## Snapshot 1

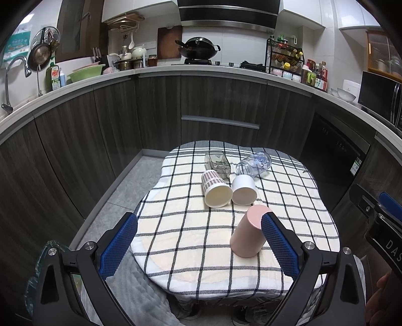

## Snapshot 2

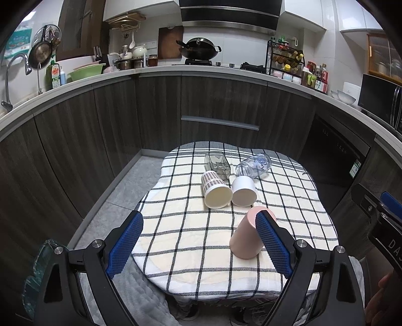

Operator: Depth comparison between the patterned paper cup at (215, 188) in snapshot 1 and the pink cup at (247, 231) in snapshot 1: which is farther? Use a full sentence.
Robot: Of the patterned paper cup at (215, 188) in snapshot 1 and the pink cup at (247, 231) in snapshot 1, the camera is farther from the patterned paper cup.
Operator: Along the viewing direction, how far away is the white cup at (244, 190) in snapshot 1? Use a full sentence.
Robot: The distance from the camera to the white cup at (244, 190) in snapshot 1 comes out to 37.5 cm.
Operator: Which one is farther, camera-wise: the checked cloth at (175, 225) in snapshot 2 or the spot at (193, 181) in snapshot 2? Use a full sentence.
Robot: Comparing the spot at (193, 181) in snapshot 2 and the checked cloth at (175, 225) in snapshot 2, the more distant object is the spot at (193, 181) in snapshot 2.
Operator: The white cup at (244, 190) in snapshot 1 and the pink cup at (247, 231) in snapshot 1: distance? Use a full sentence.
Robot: The white cup at (244, 190) in snapshot 1 and the pink cup at (247, 231) in snapshot 1 are 14.4 cm apart.
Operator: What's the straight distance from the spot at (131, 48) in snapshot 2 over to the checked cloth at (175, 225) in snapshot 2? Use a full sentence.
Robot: As the crow flies, the spot at (131, 48) in snapshot 2 to the checked cloth at (175, 225) in snapshot 2 is 176.0 cm.
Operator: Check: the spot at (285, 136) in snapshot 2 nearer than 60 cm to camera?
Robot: No
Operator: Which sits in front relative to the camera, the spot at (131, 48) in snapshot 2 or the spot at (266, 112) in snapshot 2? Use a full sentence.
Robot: When the spot at (131, 48) in snapshot 2 and the spot at (266, 112) in snapshot 2 are compared by distance to the camera, the closer is the spot at (266, 112) in snapshot 2.
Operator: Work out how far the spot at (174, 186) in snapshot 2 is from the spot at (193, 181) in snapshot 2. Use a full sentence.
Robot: The vector from the spot at (174, 186) in snapshot 2 to the spot at (193, 181) in snapshot 2 has a length of 6.3 cm.
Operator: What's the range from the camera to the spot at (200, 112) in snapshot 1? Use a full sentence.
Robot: From where the picture was taken, the spot at (200, 112) in snapshot 1 is about 108.1 cm away.
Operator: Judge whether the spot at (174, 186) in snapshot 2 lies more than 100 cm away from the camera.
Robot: No
